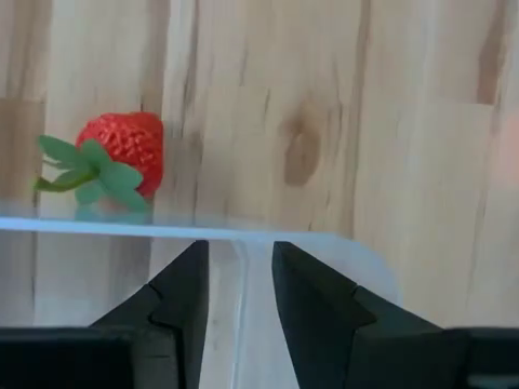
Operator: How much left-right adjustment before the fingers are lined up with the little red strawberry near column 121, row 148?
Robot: 0.041 m to the left or so.
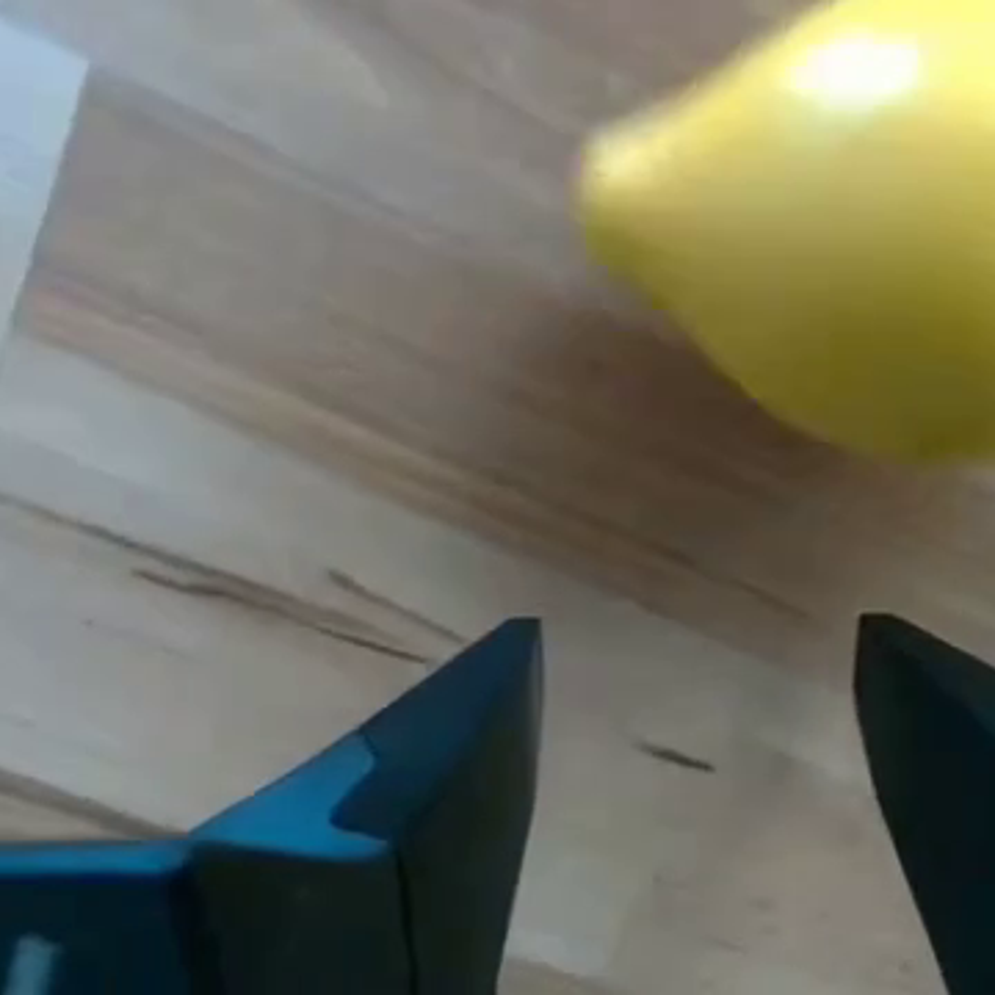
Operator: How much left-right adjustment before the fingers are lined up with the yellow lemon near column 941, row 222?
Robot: 0.015 m to the right or so.
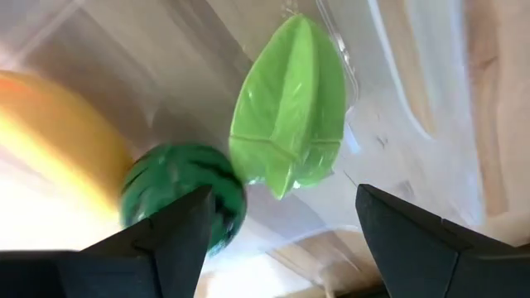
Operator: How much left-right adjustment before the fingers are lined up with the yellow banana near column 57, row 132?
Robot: 0.096 m to the left or so.
